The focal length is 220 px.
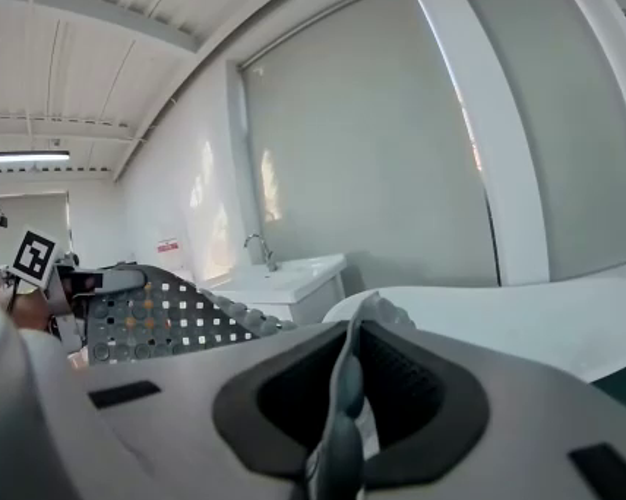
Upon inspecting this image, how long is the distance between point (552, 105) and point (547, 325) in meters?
1.069

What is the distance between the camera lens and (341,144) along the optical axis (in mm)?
1251

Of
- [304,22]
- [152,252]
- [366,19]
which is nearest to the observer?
[366,19]

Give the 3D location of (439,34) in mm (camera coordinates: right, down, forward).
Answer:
(632, -1136, 707)

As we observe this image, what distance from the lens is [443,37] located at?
664mm

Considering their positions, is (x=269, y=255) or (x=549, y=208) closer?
(x=549, y=208)

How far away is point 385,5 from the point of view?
851 mm

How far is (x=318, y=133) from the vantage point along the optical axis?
132.3 cm

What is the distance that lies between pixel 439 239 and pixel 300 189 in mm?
944

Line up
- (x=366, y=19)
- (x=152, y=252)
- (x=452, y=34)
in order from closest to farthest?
(x=452, y=34), (x=366, y=19), (x=152, y=252)

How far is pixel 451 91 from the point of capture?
0.836 meters

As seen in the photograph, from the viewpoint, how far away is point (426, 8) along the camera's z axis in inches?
27.09

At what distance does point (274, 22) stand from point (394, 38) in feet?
3.180

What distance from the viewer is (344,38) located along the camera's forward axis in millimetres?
1062

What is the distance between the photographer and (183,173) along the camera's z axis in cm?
205.3

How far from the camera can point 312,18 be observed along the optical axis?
1127 millimetres

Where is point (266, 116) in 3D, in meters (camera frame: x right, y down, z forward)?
(-0.393, -1.015, 1.534)

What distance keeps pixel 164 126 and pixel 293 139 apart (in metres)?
1.980

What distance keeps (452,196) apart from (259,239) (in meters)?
1.384

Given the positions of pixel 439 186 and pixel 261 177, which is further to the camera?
pixel 261 177

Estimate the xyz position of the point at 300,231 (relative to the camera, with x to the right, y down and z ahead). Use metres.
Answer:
(-0.088, -0.125, 1.548)

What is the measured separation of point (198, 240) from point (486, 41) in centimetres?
257.1

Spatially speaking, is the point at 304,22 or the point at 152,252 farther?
the point at 152,252
